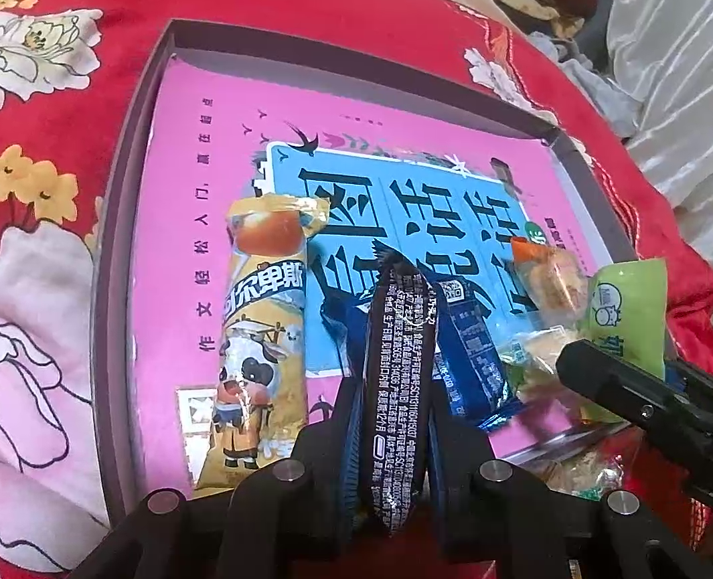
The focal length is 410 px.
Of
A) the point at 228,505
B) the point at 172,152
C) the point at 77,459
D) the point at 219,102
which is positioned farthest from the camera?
the point at 219,102

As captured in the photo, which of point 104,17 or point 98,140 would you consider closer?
point 98,140

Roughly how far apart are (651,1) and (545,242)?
183.9 cm

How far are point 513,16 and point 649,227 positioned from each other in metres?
1.448

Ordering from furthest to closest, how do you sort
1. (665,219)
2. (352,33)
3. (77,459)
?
(665,219)
(352,33)
(77,459)

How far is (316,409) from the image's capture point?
0.139 meters

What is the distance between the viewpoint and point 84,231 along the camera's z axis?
4.81 inches

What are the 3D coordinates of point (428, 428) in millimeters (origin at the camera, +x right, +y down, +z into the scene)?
(18, 36, 101)

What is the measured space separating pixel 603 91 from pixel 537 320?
141.5cm

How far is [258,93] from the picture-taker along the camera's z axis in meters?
0.201

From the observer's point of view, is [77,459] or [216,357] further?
[216,357]

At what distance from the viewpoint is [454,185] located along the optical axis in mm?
234

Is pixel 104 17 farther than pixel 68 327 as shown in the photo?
Yes

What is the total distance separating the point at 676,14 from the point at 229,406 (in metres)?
1.991

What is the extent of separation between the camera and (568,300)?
18.8cm

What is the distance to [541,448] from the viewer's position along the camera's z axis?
0.513 feet

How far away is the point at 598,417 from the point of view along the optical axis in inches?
6.44

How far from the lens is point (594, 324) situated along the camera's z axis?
0.555 feet

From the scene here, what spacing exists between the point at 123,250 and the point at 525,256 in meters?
0.187

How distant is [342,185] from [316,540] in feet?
0.533

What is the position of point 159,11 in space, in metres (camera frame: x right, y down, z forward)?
(-0.137, -0.183, 0.207)

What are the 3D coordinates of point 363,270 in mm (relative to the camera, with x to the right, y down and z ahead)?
(3, -8, 178)

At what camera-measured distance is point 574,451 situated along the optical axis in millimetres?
138
